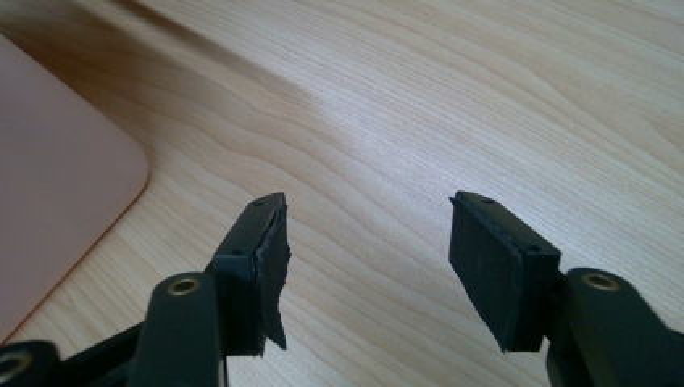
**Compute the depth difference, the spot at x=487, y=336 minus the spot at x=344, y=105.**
-0.047 m

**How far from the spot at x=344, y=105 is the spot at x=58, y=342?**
0.179 m

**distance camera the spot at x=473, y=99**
0.183 m

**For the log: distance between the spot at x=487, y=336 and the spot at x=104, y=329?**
0.171 m

